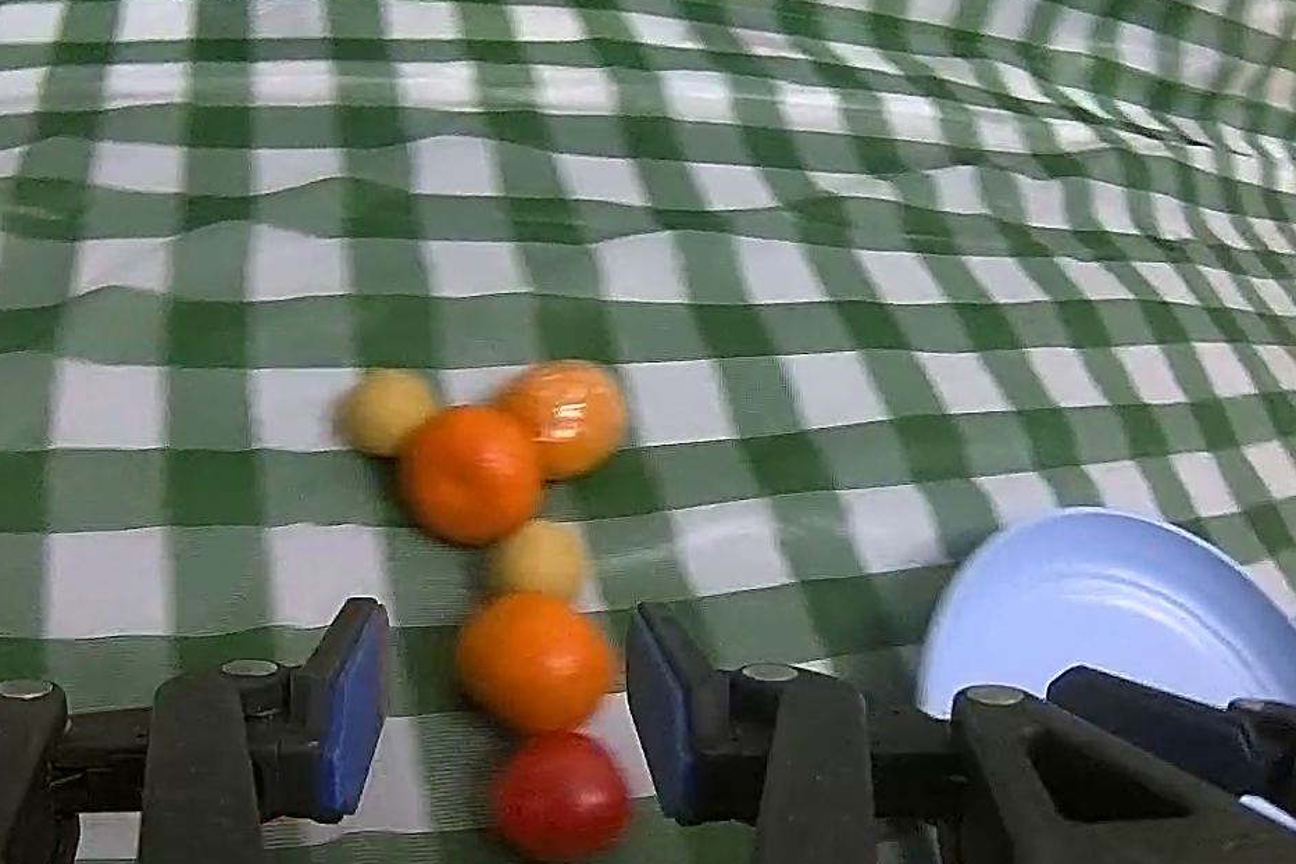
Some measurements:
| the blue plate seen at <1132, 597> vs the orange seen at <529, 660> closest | orange |
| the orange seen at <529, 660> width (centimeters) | 3.8 |
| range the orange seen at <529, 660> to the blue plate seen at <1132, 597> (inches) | 8.9 |
